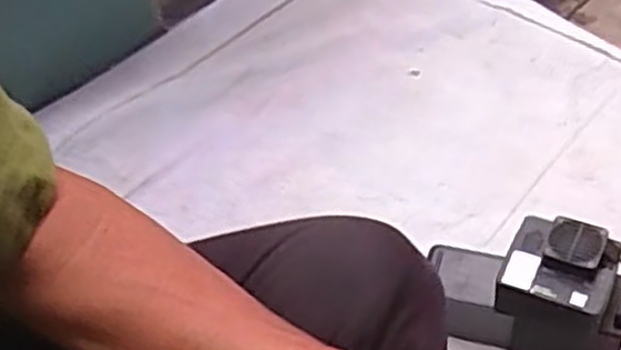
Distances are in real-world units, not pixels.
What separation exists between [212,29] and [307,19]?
0.111 m

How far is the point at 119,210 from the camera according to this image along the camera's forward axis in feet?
1.375

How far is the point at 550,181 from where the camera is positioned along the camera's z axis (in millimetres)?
721

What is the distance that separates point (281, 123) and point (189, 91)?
0.114m

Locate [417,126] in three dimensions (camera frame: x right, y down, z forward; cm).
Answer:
(10.8, -4.9, 79.0)

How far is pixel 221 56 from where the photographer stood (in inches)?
35.14

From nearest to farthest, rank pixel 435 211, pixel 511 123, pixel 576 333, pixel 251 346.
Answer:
pixel 251 346 → pixel 576 333 → pixel 435 211 → pixel 511 123

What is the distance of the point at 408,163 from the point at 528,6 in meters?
0.320

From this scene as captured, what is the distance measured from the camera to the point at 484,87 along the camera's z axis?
824mm

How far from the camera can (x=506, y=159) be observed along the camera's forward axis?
0.751 metres

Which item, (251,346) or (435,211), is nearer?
(251,346)

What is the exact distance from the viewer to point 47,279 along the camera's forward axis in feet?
1.283

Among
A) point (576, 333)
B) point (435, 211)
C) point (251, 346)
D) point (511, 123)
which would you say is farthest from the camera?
point (511, 123)

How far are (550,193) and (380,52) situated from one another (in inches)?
10.63

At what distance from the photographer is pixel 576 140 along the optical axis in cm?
76.4

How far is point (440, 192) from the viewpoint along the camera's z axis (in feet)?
2.345

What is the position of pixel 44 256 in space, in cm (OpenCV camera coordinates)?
(-12.6, 3.9, 39.3)

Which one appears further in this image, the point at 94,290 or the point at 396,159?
the point at 396,159

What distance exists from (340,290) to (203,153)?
352mm

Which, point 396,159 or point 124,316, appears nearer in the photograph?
point 124,316

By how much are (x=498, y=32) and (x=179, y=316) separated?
616 mm

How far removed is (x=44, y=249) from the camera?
394 millimetres

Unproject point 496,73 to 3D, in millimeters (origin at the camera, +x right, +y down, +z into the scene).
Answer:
(200, -109, 836)
